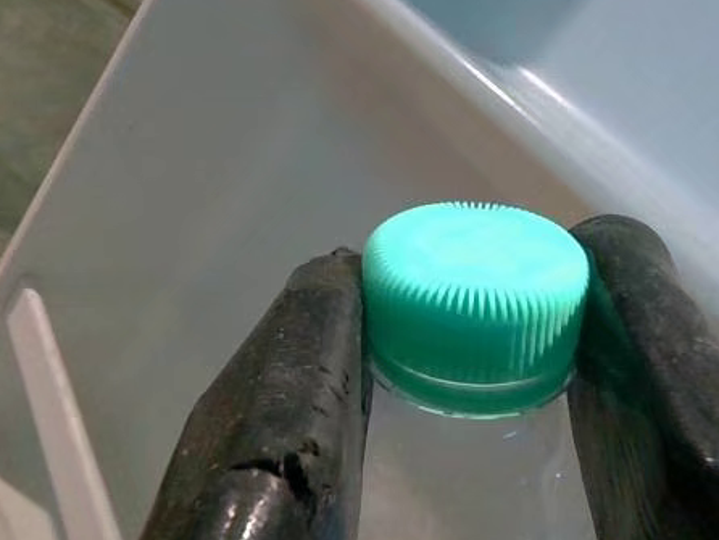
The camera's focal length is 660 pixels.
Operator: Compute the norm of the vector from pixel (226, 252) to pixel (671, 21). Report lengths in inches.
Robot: Approximately 9.3 in.
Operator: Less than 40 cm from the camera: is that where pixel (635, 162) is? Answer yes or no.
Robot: yes
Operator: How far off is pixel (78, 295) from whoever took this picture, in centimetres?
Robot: Roughly 33.9 cm.
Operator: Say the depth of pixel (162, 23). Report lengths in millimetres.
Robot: Depth: 268 mm.
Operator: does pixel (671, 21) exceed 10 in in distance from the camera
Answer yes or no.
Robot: no
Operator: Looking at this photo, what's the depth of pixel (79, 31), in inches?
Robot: The depth is 20.0 in.
